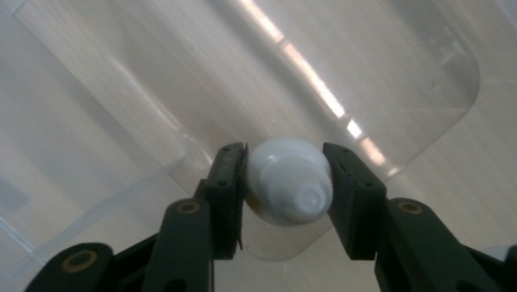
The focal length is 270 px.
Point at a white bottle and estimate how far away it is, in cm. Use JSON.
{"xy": [288, 183], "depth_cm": 7.7}
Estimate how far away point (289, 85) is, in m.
0.15
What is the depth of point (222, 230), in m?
0.07
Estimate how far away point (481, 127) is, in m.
0.16
